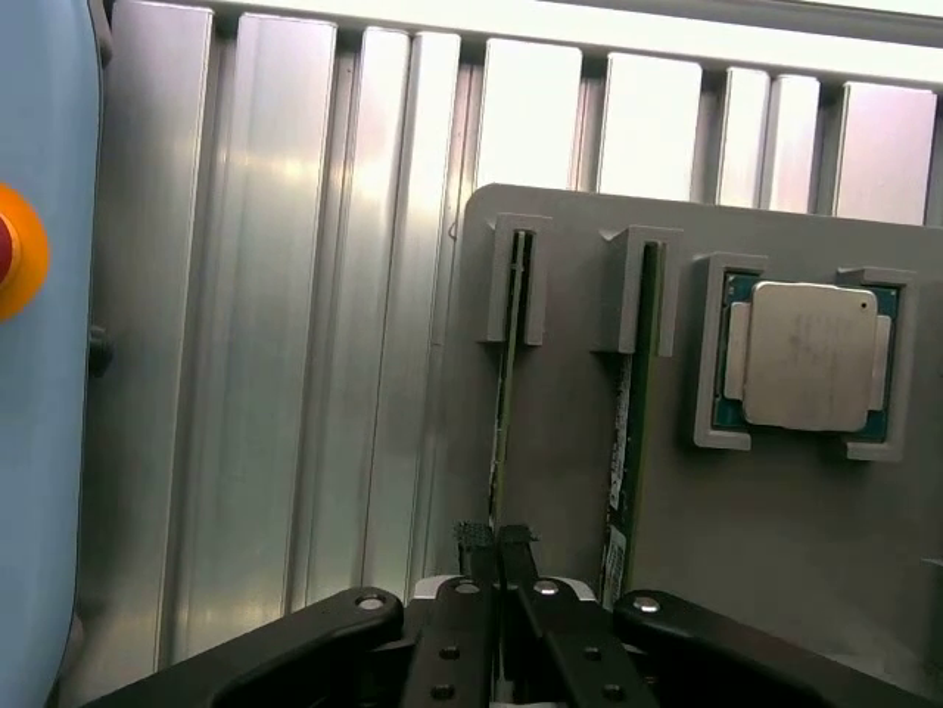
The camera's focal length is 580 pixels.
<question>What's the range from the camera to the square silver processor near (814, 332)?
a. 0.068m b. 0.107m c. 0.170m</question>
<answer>c. 0.170m</answer>
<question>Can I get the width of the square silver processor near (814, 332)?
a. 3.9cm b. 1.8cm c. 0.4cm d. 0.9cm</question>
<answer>a. 3.9cm</answer>
